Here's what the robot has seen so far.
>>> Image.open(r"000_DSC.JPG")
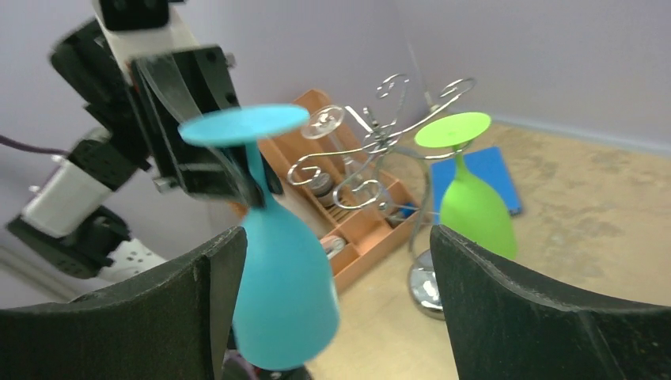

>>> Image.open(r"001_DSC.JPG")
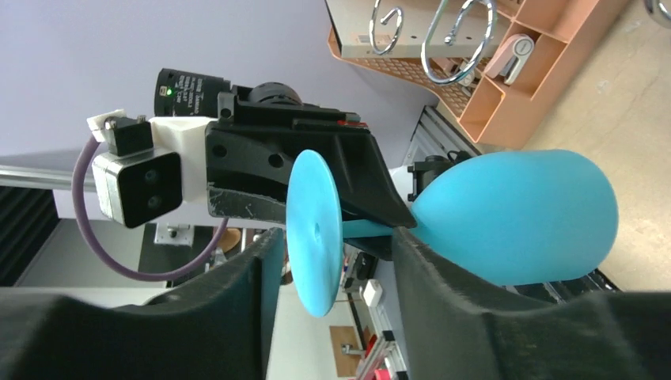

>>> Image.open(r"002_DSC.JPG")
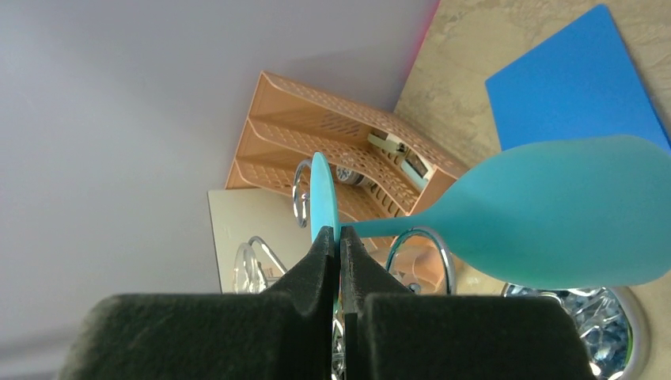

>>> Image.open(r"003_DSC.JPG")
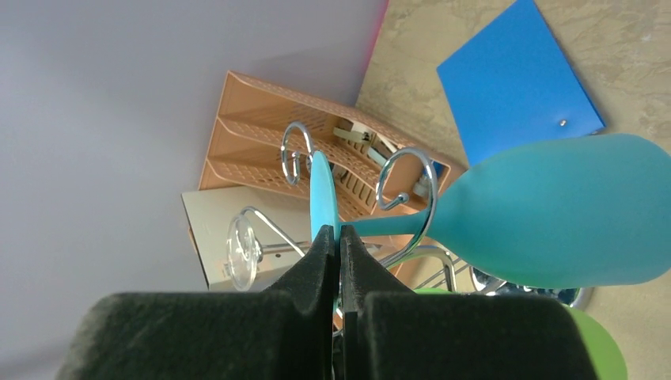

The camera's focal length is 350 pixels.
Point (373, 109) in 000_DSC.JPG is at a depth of 99 cm.
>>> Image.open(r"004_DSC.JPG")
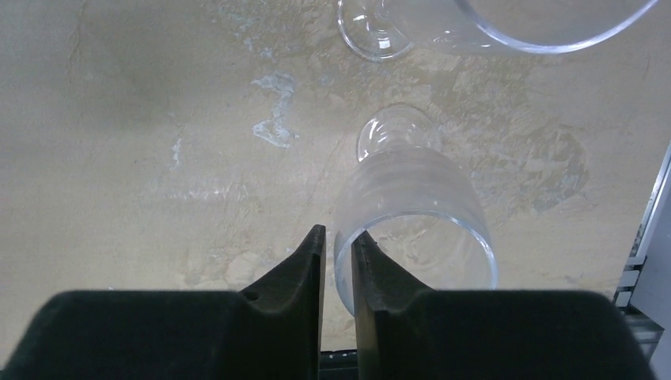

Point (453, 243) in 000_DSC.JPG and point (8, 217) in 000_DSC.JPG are 87 cm apart.
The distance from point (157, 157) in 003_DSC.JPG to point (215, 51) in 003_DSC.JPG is 21 cm.
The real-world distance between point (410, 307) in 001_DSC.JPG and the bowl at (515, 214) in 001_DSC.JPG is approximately 10 cm.
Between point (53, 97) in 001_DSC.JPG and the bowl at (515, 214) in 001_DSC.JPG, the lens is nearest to the bowl at (515, 214) in 001_DSC.JPG.
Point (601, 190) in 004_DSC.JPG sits 32 cm from the camera.
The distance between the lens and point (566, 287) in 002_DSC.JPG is 16 cm.
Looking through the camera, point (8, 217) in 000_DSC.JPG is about 66 cm away.
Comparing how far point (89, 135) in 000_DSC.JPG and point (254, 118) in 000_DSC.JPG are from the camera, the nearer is point (254, 118) in 000_DSC.JPG.
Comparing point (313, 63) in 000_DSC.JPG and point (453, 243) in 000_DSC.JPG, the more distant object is point (313, 63) in 000_DSC.JPG.
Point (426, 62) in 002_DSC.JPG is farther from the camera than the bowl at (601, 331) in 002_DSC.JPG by 29 cm.
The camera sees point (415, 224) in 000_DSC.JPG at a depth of 70 cm.
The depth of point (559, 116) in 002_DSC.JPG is 41 cm.
